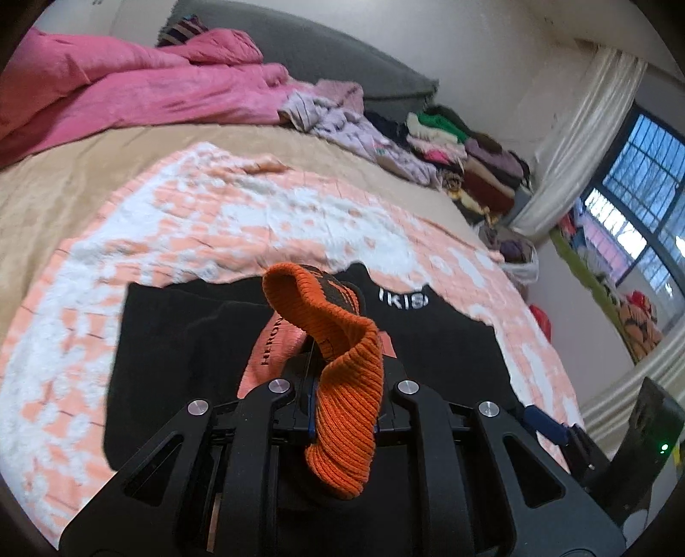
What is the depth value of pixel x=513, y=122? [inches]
From the viewpoint of this photo, pixel x=513, y=122 is 73 inches away.
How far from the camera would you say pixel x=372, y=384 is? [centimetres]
Pixel x=372, y=384 lies at roughly 7 centimetres from the camera.
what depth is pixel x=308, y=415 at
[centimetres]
Along the camera's viewing axis, pixel x=308, y=415 is 7 centimetres out.
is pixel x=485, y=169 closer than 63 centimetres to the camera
No
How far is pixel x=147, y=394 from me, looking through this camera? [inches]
From the viewpoint of this photo, pixel x=147, y=394 is 5 inches away.
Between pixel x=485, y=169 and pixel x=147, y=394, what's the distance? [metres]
As the crow flies, pixel x=485, y=169 to pixel x=147, y=394 is 2.00 metres.
